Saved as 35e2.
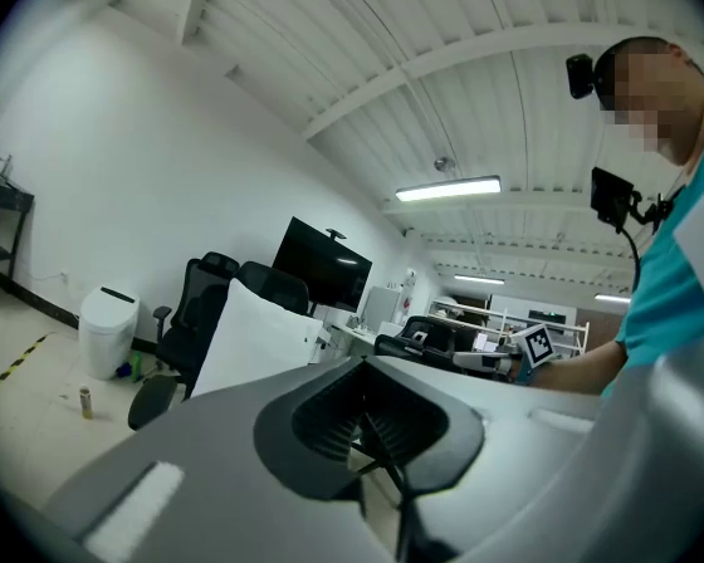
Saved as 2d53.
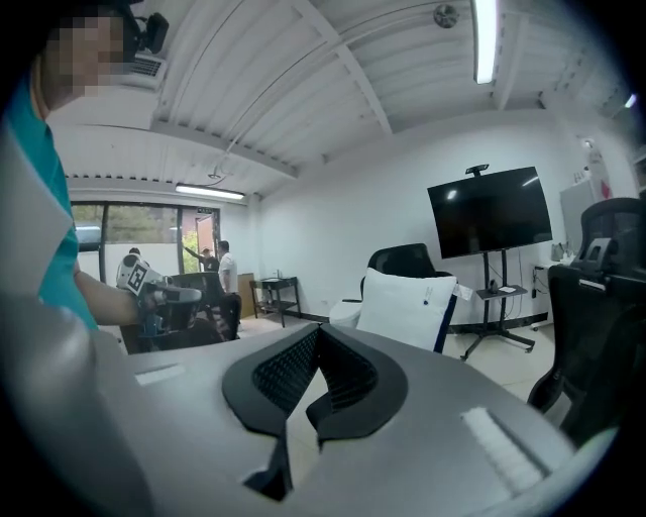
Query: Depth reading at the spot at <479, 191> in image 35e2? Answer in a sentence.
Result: Its depth is about 1.46 meters.
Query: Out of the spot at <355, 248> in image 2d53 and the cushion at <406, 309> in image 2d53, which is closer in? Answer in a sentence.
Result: The cushion at <406, 309> in image 2d53 is closest.
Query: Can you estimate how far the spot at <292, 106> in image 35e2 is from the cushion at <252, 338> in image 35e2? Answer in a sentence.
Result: That's roughly 2.42 meters.
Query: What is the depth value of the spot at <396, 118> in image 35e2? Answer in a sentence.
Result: It's about 1.46 meters away.
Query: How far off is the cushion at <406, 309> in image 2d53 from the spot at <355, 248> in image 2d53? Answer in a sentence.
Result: They're about 1.67 meters apart.
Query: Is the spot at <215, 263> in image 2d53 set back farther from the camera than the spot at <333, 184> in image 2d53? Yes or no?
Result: Yes
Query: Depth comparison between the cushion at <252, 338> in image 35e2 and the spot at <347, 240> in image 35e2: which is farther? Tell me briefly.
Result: The spot at <347, 240> in image 35e2, I'd say.
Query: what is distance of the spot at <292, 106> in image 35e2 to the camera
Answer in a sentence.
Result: It's 1.62 meters away.
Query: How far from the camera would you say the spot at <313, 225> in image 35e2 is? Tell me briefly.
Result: 2.27 meters from the camera.
